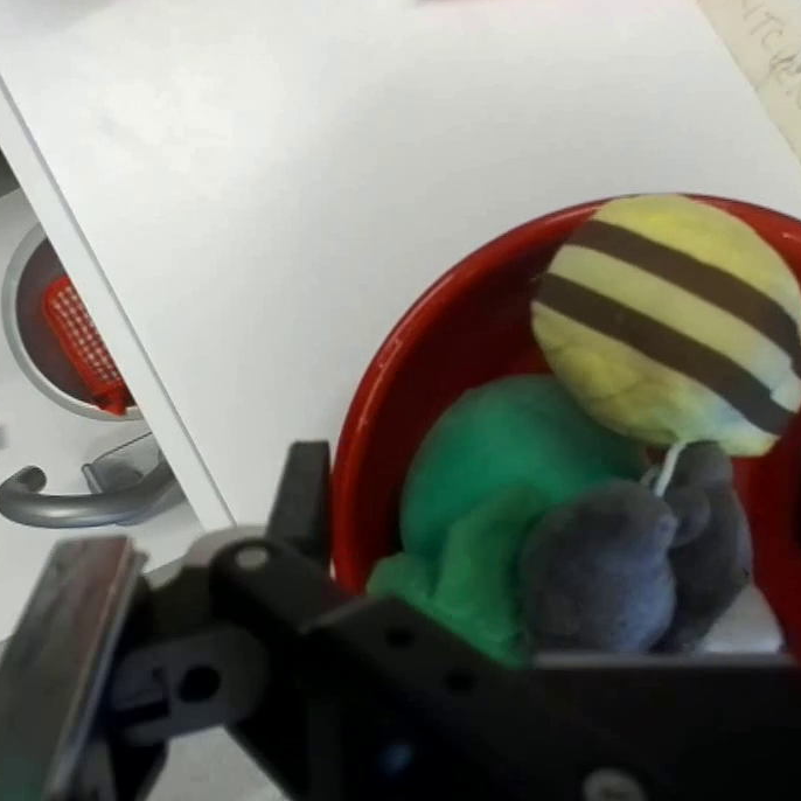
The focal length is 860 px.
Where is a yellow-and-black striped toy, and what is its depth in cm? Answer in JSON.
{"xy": [671, 314], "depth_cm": 16.1}
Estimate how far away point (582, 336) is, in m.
0.170
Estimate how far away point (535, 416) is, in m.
0.209
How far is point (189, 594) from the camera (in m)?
0.114
